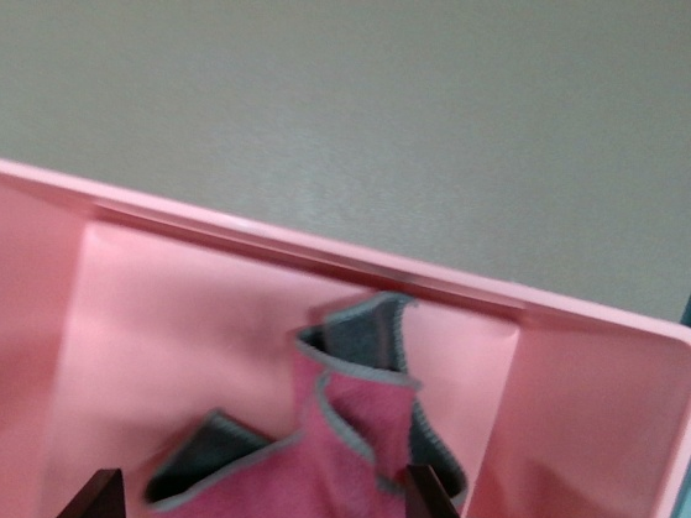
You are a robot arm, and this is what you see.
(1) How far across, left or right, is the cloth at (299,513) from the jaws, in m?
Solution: 0.012m right.
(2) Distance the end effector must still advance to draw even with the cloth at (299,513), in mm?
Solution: 48mm.
